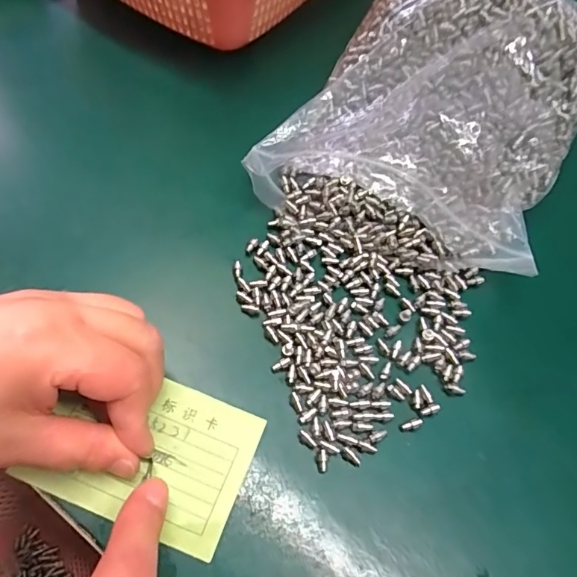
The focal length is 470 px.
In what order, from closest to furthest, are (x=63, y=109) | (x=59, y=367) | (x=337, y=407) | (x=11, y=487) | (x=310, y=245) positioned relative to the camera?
1. (x=59, y=367)
2. (x=337, y=407)
3. (x=310, y=245)
4. (x=11, y=487)
5. (x=63, y=109)

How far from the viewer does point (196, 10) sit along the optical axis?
0.319m

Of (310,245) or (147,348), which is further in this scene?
(310,245)

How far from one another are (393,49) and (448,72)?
3.7cm

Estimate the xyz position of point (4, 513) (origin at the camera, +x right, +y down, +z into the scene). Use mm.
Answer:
(-229, 182, 357)

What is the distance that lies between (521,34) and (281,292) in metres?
0.218

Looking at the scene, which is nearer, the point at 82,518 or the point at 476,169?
the point at 82,518

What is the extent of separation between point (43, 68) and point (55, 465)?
12.97 inches

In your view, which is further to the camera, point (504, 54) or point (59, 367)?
point (504, 54)

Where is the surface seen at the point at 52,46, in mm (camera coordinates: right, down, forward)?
(-182, -185, 365)

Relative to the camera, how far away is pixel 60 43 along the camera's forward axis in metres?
0.365

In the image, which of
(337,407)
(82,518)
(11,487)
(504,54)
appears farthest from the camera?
(11,487)

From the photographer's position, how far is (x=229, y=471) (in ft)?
0.683

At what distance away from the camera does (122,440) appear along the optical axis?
0.190 meters

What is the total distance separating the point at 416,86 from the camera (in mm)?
314

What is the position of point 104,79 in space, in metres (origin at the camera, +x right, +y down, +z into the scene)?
(-0.151, -0.170, 0.391)

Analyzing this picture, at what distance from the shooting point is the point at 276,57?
0.403 m

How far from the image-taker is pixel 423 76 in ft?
1.029

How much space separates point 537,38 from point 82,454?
343 millimetres

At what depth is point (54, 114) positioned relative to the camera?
0.403 metres

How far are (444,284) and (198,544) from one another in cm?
18.5

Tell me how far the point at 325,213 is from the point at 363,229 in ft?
0.077

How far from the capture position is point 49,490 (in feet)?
0.633
